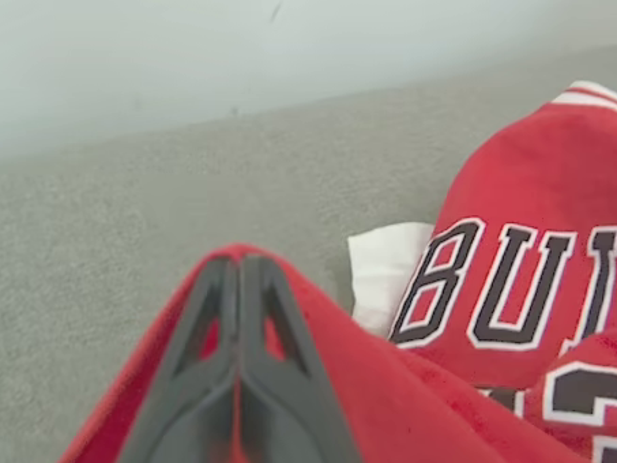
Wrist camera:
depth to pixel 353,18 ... 591 mm.
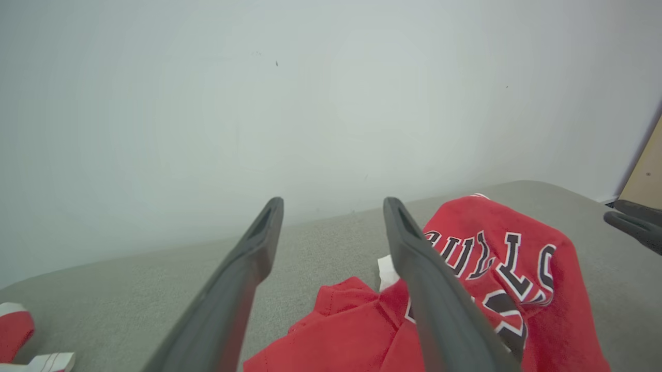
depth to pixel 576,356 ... 160 mm.
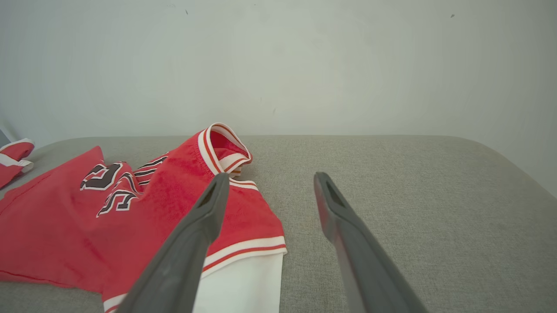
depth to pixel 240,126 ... 610 mm.
